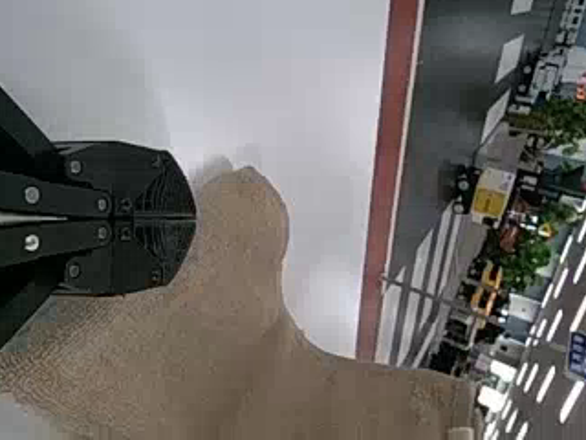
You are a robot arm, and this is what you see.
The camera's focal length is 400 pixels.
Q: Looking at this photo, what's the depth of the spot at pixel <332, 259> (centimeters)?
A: About 48 cm.
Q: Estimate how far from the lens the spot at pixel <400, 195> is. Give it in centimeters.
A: About 349 cm.
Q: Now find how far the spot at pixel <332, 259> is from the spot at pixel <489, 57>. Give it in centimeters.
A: About 558 cm.
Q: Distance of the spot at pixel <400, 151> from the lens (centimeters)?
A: About 314 cm.
